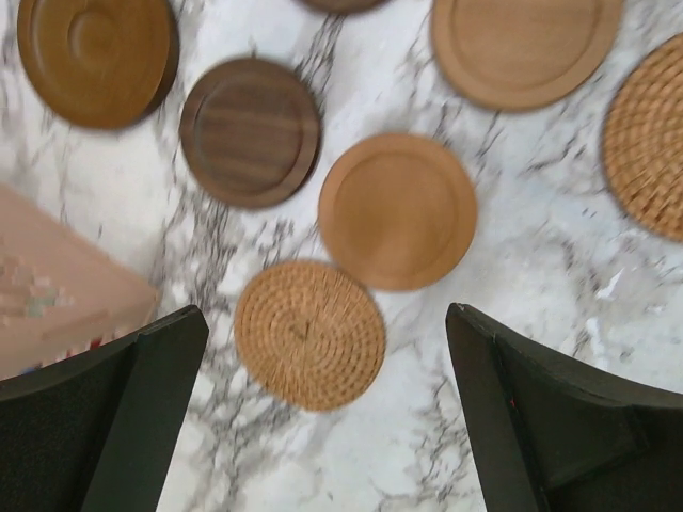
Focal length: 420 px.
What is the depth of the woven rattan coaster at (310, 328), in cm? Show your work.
Physical size ≈ 9.8 cm
Opposite edges: (240, 300), (378, 368)
Size in pixels = √((378 − 240)² + (368 − 300)²) = 154 px
Depth = focal length × physical size / size in pixels = 420 × 9.8 / 154 = 26.7 cm
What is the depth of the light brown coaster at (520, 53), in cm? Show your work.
Physical size ≈ 8.1 cm
Opposite edges: (435, 54), (605, 54)
Size in pixels = 605 − 435 = 170 px
Depth = focal length × physical size / size in pixels = 420 × 8.1 / 170 = 20.0 cm
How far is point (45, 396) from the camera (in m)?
0.071
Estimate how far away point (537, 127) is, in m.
0.220
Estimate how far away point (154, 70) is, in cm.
25.1
